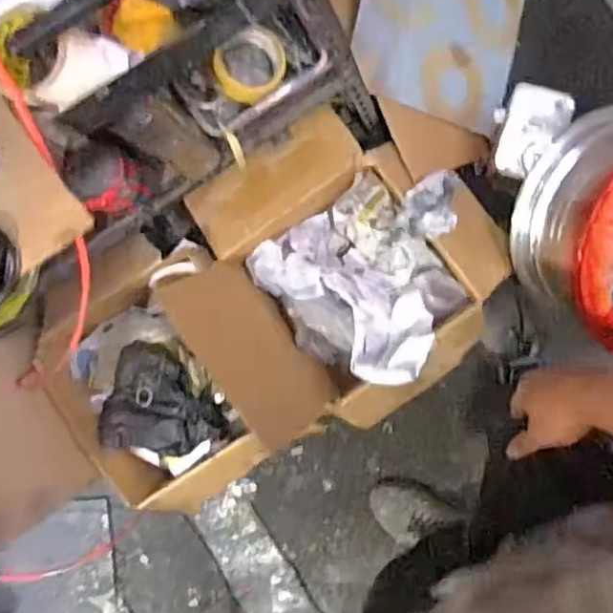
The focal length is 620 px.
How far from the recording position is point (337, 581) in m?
1.375

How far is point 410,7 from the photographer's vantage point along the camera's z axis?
1.134m

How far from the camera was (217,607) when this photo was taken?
144.4cm

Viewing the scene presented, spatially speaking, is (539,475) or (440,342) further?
(440,342)

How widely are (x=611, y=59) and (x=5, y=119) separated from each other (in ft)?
3.607

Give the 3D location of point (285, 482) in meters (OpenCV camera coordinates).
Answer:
(-0.033, 0.384, 1.405)

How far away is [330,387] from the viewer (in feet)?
3.959

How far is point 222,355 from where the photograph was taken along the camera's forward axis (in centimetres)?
117.0

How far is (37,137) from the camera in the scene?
2.183 ft

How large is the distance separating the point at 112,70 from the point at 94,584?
1.221 meters

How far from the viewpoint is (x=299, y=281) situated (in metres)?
1.219

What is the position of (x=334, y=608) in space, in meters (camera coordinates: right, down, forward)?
(0.072, 0.647, 1.372)

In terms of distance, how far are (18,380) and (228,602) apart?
67.2 centimetres

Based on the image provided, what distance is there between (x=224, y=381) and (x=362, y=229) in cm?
40.5

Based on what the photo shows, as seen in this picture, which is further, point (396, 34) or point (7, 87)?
point (396, 34)

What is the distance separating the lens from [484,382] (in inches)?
48.25

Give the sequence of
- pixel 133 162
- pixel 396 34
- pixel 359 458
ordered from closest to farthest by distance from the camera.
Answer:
pixel 133 162, pixel 396 34, pixel 359 458

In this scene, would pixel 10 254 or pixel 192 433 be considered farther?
pixel 192 433

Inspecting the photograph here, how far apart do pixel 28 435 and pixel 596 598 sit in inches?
41.96

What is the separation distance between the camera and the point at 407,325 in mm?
1177

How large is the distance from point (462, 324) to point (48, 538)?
986 mm

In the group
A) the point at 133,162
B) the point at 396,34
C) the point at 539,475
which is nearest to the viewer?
the point at 539,475

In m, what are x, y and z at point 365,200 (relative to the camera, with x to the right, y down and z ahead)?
(0.126, -0.217, 1.243)
